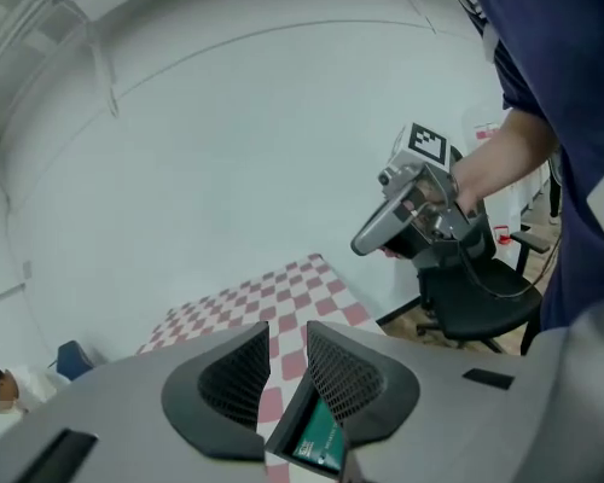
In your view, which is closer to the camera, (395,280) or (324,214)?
(324,214)

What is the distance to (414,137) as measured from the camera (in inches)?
7.45

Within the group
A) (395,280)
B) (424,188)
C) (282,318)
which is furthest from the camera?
(395,280)

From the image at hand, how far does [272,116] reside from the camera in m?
0.82

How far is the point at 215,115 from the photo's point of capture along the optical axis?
76.2 cm

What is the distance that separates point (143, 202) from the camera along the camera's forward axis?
2.603 ft

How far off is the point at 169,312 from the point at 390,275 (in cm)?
147.1

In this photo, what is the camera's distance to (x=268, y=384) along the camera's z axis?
0.37 metres

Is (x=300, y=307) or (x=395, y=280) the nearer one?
(x=300, y=307)

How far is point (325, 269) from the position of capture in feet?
2.70

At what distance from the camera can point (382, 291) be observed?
1205 mm

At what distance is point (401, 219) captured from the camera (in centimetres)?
19.8

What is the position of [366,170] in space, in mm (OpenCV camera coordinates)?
(379, -406, 989)

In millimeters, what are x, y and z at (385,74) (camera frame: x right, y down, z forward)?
(560, -1056, 853)

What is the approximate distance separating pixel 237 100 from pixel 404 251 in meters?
1.03

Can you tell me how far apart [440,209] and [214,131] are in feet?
3.30

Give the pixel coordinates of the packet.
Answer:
(320, 435)

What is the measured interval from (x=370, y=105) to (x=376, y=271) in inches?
40.72
